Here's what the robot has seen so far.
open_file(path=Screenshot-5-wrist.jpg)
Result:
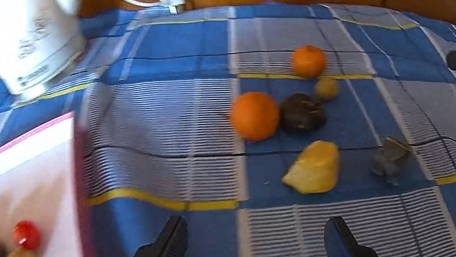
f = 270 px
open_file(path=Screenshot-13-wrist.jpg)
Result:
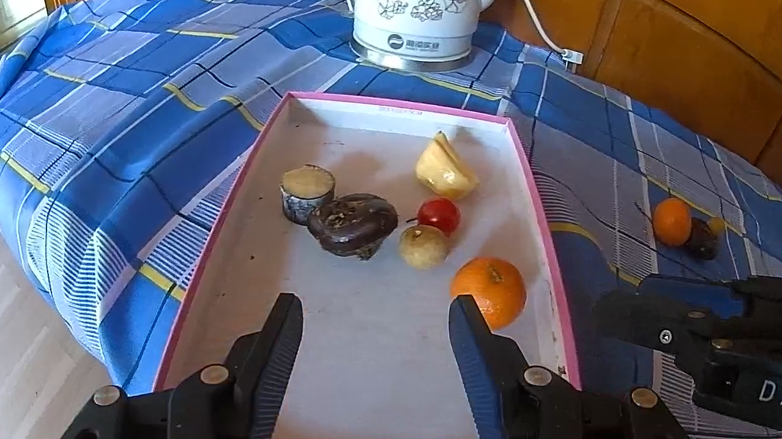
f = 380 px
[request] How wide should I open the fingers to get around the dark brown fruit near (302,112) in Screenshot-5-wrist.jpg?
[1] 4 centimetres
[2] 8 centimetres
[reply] [1]
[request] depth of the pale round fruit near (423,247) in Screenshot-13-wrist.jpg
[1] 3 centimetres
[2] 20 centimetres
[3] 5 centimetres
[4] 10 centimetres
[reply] [2]
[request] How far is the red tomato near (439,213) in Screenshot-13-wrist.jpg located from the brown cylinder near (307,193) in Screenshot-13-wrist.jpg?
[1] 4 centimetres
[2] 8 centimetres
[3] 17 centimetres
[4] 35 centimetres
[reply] [2]
